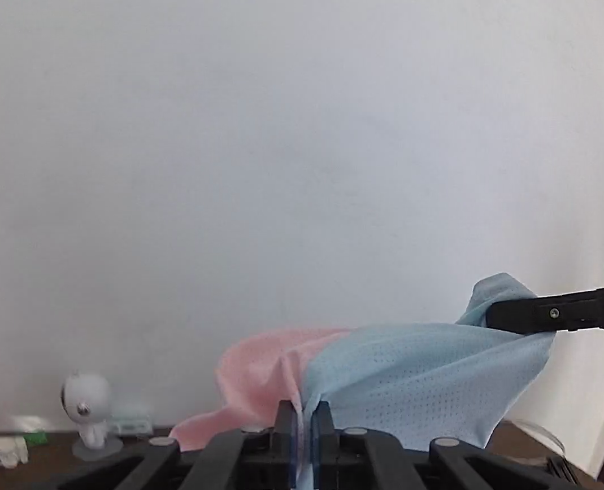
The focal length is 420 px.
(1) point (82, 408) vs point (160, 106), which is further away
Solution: point (160, 106)
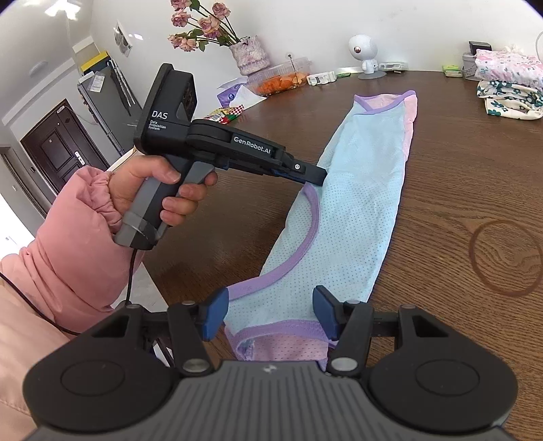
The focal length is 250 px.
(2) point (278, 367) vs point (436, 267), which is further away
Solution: point (436, 267)
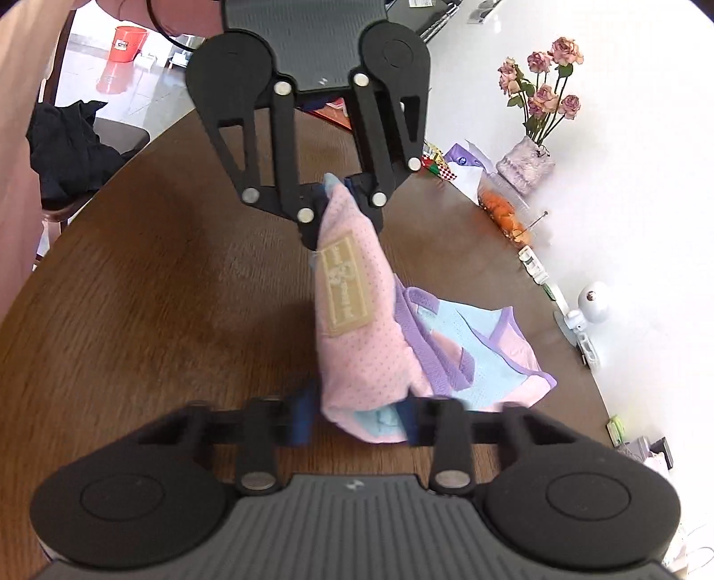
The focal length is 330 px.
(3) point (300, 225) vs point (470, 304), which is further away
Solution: point (470, 304)
